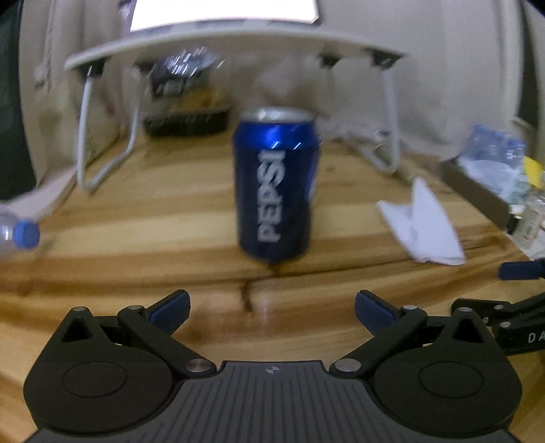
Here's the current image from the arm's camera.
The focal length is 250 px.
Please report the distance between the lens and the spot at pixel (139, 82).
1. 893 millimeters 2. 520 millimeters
2
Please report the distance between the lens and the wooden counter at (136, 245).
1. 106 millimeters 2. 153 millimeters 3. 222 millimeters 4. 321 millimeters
3
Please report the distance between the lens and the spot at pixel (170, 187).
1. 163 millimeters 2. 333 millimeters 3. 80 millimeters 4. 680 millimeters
2
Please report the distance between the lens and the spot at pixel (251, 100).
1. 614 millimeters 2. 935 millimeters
1
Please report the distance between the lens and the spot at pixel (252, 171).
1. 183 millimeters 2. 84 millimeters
1
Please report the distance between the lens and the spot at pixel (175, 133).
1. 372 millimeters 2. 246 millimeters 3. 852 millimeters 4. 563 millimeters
4
